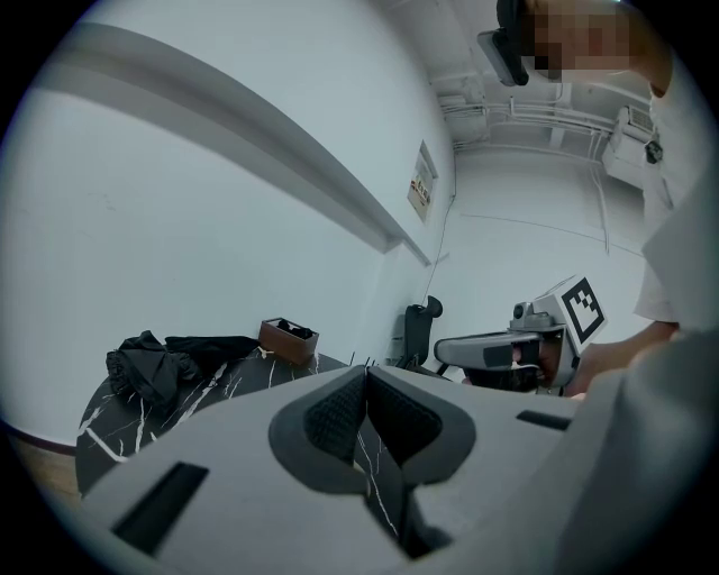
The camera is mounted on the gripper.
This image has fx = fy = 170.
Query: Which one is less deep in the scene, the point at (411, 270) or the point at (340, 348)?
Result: point at (340, 348)
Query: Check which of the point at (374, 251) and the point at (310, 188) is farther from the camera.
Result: point at (374, 251)
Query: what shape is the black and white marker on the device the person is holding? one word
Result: square
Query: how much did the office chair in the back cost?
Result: i can't tell its price from a photo.
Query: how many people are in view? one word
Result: one
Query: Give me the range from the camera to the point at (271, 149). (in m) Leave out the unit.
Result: 0.480
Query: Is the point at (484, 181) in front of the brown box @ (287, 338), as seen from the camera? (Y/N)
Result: N
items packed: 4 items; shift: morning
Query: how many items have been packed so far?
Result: 4 items
